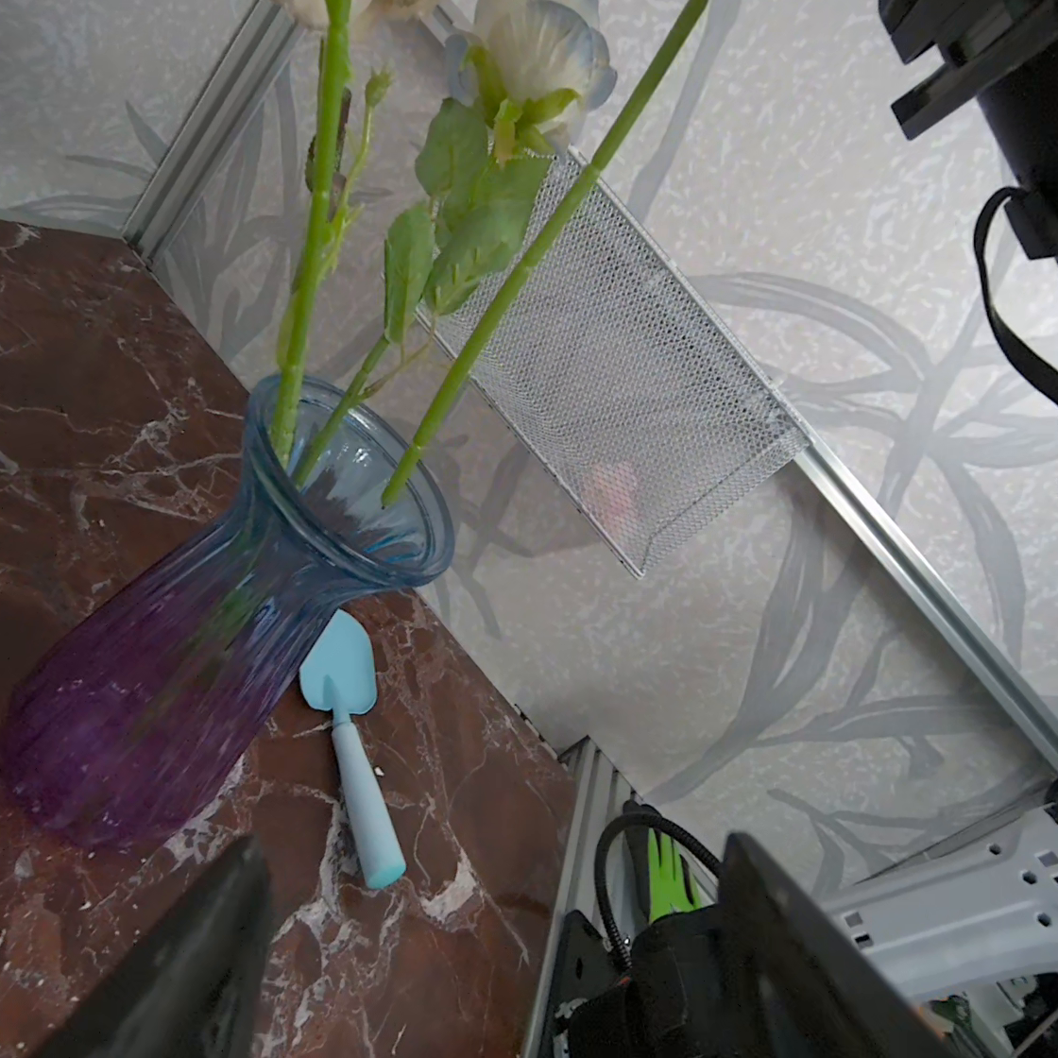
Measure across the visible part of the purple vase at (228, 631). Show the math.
Actual size ≈ 22.8 cm
Edge pixels: (64, 837), (390, 429)
Size in pixels = √((390 - 64)² + (837 - 429)²) = 522 px
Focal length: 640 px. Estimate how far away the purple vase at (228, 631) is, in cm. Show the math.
Depth = focal length × actual size / size in pixels = 640 × 22.8 / 522 = 28.0 cm
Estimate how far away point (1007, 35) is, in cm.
14.1
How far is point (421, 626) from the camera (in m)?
0.626
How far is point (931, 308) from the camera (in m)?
0.549
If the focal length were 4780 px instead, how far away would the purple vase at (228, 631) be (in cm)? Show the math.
Depth = focal length × actual size / size in pixels = 4780 × 22.8 / 522 = 208.8 cm
